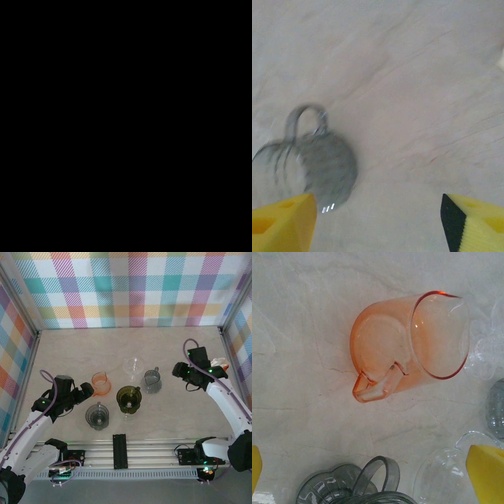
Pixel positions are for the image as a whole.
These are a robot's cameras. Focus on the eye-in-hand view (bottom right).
Prompt: How far must the jaws travel forward to reach the level of the orange dripper at (407, 349)?
Response: Approx. 8.7 cm

Prompt: how far is the orange dripper at (407, 349) off the gripper centerline, left or right?
Response: Right: 3.5 cm

Prompt: wrist cam: the orange dripper at (407, 349) above or below the jaws' center line, how far
Response: Up: 2.2 cm

